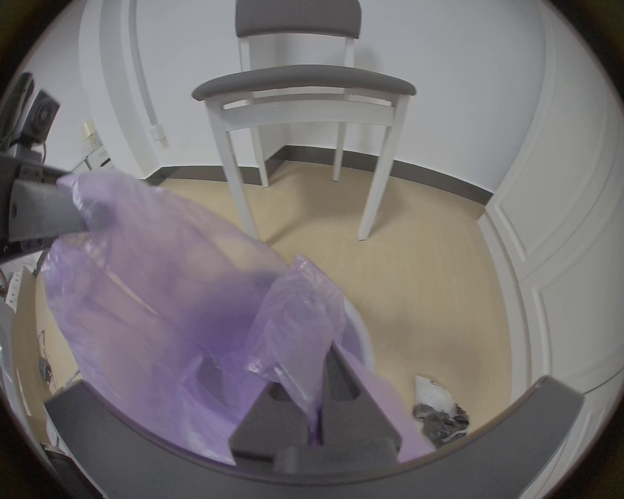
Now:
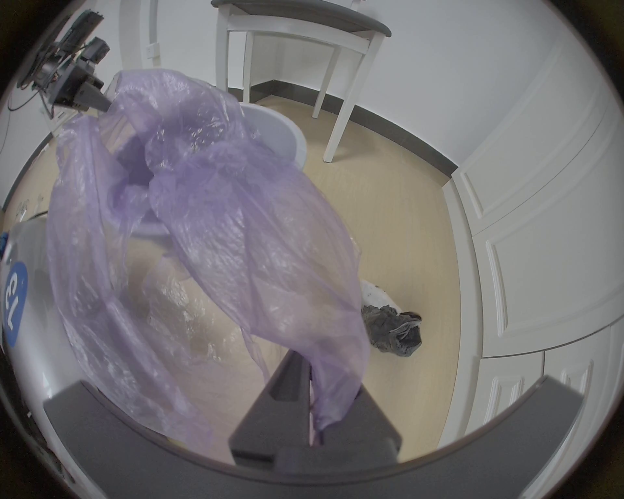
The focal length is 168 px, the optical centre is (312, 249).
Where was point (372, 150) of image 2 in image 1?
[402, 204]
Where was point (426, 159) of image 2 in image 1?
[455, 192]
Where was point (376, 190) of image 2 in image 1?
[418, 260]
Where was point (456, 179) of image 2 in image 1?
[491, 213]
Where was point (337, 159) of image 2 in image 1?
[372, 232]
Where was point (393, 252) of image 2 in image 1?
[445, 331]
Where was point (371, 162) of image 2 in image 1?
[405, 223]
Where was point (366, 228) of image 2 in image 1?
[416, 314]
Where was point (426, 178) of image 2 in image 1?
[460, 217]
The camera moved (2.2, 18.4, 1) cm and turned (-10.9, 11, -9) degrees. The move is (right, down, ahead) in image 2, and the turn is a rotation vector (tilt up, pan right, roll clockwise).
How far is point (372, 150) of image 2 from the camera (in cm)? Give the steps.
In image 1: (402, 204)
Lens distortion: too large to triangulate
Estimated depth ≈ 67.0 cm
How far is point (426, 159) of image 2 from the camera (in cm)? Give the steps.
In image 1: (455, 192)
Lens distortion: too large to triangulate
Estimated depth ≈ 79.9 cm
